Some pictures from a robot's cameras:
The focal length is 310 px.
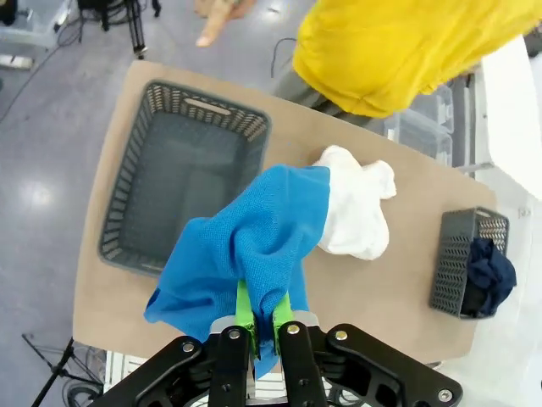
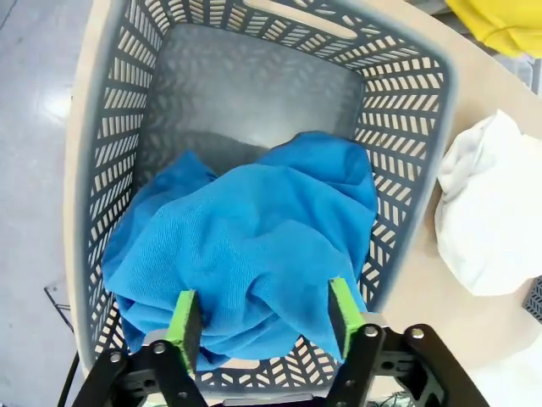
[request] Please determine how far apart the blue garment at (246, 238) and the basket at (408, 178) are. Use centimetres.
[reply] 13.6 cm
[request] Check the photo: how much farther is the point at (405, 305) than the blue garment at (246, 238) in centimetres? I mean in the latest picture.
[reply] 25.7 cm
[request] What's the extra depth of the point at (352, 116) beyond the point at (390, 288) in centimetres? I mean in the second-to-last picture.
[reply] 17.3 cm
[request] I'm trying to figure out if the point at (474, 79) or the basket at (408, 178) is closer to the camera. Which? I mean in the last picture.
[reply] the basket at (408, 178)
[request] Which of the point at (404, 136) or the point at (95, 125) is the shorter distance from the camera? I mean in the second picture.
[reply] the point at (95, 125)
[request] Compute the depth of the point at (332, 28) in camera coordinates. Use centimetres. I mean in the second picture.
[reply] 18.9 cm
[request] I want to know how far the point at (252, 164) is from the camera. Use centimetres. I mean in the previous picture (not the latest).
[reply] 53.6 cm
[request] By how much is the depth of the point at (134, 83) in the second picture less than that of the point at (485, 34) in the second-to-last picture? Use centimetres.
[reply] 26.2 cm
